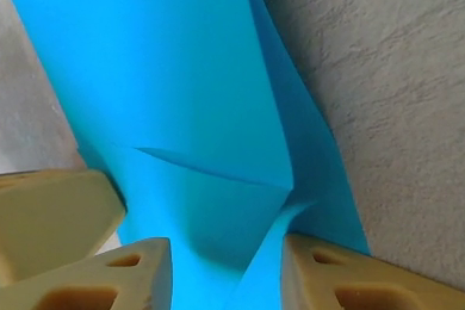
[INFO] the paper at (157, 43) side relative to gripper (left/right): left
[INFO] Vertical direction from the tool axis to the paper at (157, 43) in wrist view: up
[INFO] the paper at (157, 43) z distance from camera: 4 inches
